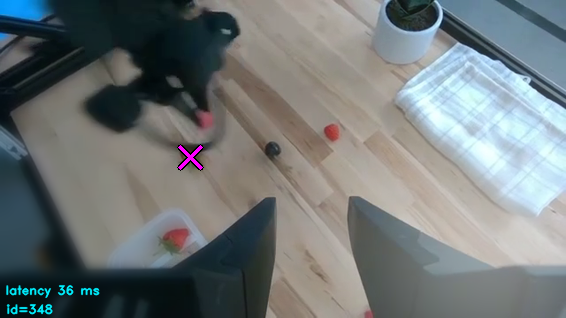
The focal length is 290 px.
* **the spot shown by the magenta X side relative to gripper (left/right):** Left
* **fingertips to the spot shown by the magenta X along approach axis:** 341mm
